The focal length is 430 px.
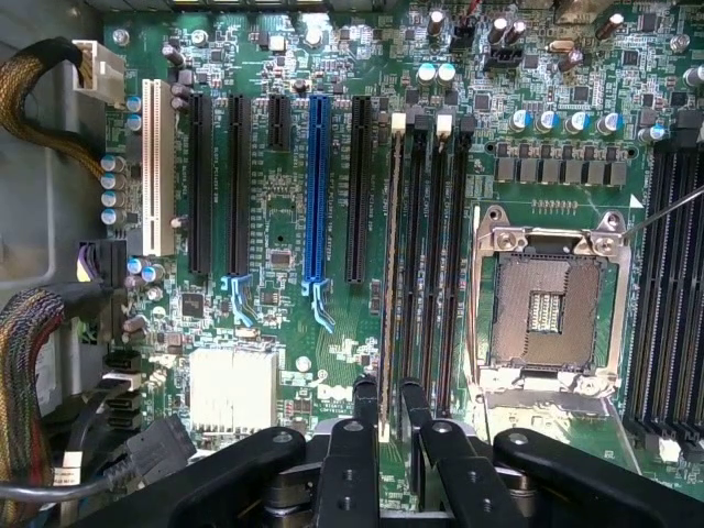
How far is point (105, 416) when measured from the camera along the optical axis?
0.24 meters

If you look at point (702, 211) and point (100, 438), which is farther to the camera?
point (100, 438)

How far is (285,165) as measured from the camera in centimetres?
22.0

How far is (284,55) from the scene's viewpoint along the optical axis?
0.21 metres

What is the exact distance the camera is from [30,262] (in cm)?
19.4

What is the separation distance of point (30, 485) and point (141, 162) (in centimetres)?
15.1

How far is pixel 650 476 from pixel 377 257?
0.18 meters

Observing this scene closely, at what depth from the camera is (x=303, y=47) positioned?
214 mm

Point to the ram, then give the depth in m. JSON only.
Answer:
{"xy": [388, 265], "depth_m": 0.218}

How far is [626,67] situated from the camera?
0.660 ft

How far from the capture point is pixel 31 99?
0.18 meters

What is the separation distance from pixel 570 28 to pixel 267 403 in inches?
9.31

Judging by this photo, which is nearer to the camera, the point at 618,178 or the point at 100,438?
the point at 618,178

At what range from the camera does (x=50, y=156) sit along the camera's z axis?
0.20 meters

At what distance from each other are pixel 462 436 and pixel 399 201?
13.1 cm

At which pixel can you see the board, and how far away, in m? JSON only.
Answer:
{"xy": [274, 331], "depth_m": 0.230}

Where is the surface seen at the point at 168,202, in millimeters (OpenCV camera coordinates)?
(-93, -34, 220)

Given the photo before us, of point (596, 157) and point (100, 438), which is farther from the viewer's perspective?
point (100, 438)

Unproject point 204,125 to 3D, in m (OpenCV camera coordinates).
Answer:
(-0.073, -0.071, 0.214)
